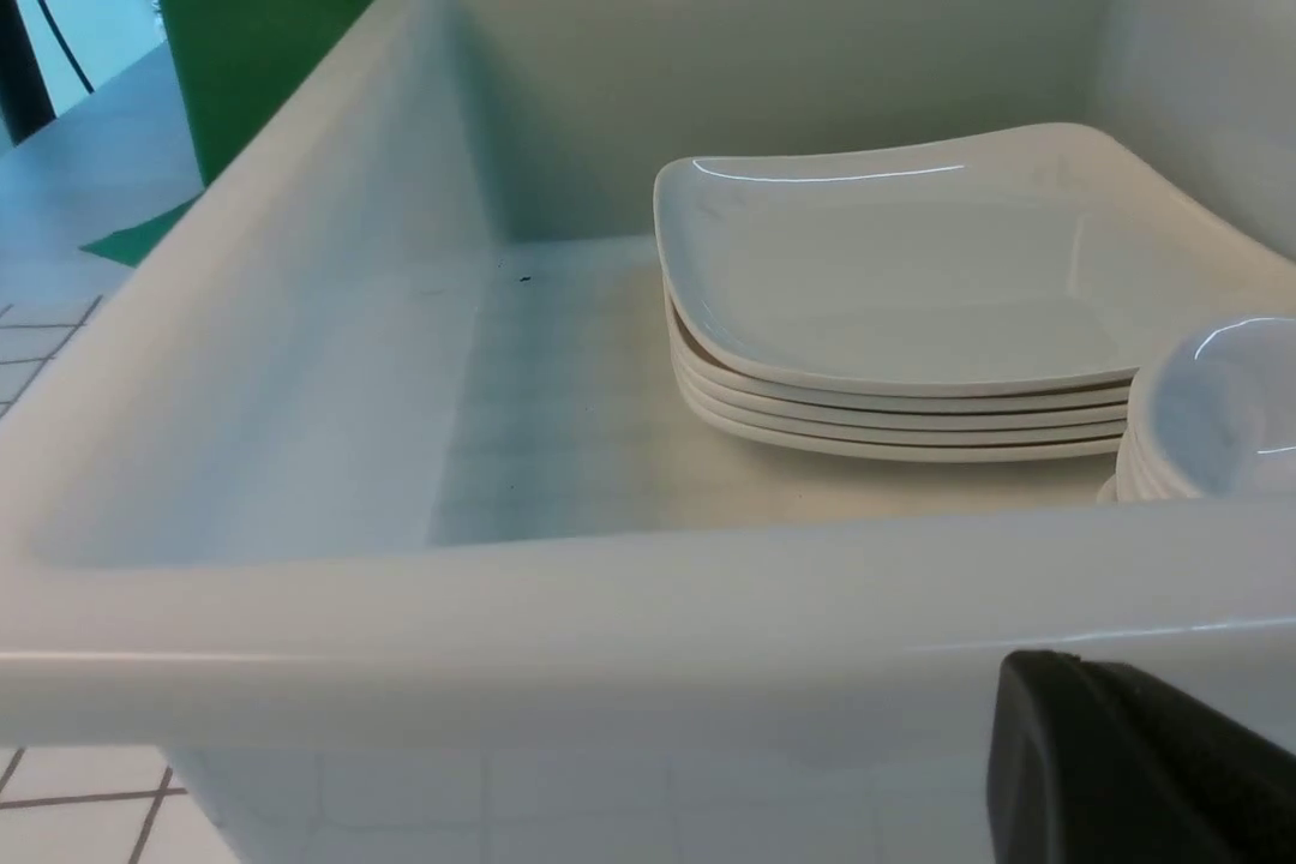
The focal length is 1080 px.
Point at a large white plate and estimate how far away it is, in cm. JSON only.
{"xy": [989, 265], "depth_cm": 46.7}
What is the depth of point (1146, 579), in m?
0.15
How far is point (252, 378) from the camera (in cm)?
26.9
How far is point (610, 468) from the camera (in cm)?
41.9
